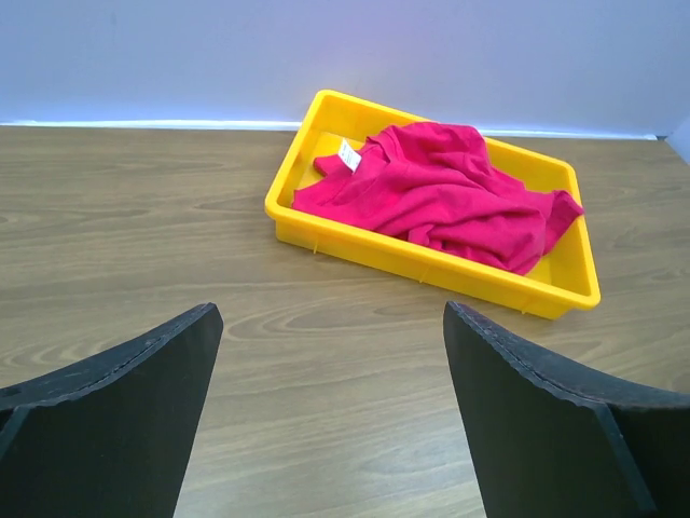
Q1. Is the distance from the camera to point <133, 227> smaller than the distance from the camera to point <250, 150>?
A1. yes

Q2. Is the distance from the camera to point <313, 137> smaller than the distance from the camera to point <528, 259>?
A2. no

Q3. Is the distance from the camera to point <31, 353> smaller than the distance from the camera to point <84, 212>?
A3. yes

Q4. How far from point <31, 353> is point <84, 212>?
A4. 16.6cm

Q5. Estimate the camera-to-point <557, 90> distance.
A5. 68.9cm

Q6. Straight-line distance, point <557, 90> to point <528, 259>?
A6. 38.0cm

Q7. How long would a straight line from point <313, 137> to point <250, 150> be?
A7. 8.6cm

